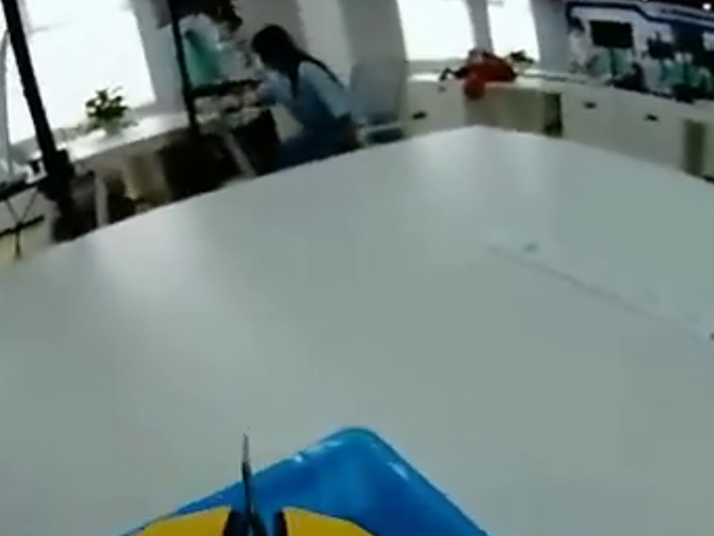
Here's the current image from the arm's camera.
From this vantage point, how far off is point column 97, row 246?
523mm

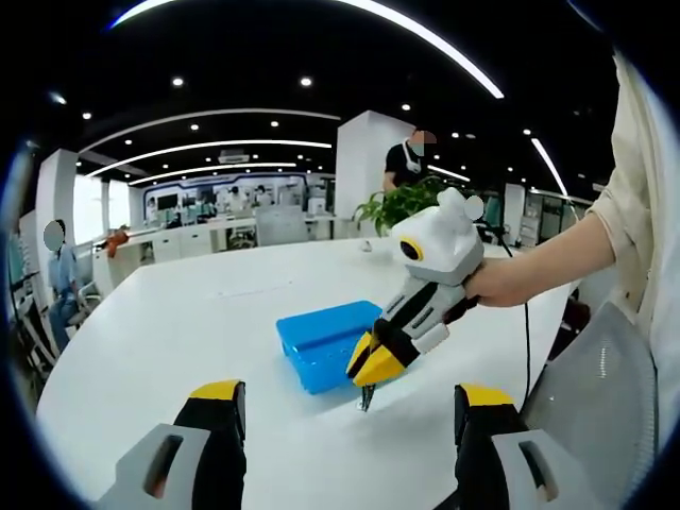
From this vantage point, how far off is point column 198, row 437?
46mm

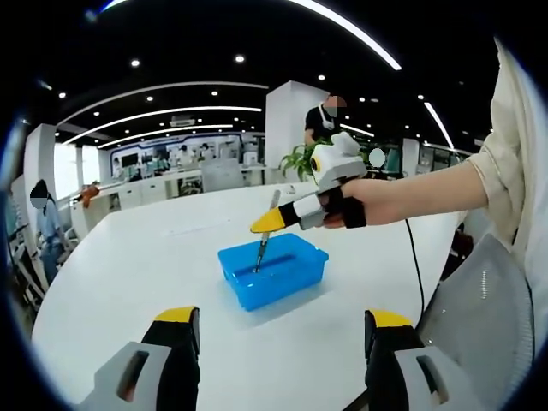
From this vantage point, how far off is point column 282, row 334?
213mm

